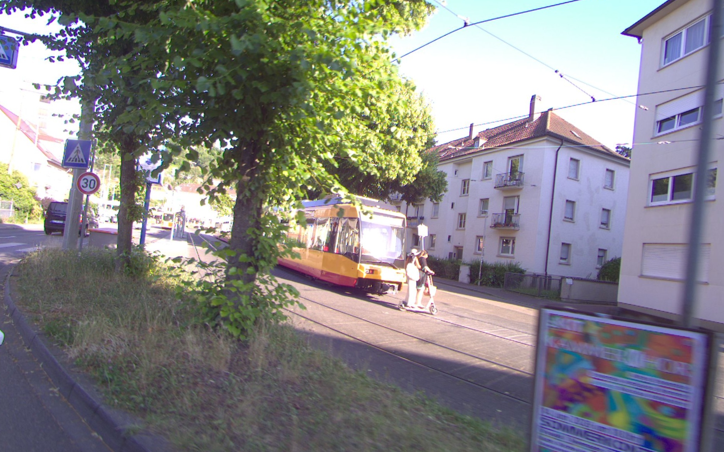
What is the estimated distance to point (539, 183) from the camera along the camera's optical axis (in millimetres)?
25819

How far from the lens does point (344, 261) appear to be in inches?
504

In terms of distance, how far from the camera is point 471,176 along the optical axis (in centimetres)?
3221

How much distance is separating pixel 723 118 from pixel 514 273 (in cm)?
2176

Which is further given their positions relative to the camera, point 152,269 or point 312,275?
point 312,275

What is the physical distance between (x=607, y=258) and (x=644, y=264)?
13.1 meters

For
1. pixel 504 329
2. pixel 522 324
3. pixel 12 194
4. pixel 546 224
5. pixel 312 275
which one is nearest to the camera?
pixel 504 329

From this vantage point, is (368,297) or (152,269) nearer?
(152,269)

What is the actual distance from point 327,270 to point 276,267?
9113mm

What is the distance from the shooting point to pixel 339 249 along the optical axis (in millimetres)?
13585

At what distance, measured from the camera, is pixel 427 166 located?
22.8m

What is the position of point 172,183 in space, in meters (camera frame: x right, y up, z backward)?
(-2.00, 0.43, -4.03)

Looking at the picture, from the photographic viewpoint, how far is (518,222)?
26997 mm

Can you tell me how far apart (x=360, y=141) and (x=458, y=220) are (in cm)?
2989

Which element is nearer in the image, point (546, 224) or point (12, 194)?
point (546, 224)

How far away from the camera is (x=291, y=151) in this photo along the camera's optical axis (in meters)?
5.09

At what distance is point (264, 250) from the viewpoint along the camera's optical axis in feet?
15.3

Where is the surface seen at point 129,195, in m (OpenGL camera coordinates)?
(-4.89, 0.62, -8.04)

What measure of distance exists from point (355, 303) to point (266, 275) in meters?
6.58

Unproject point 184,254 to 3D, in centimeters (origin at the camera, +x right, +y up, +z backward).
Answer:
(-942, -146, -2022)

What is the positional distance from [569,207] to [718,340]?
2865cm

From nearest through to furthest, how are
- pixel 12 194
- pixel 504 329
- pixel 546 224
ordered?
pixel 504 329
pixel 546 224
pixel 12 194

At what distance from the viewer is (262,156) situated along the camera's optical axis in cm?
473
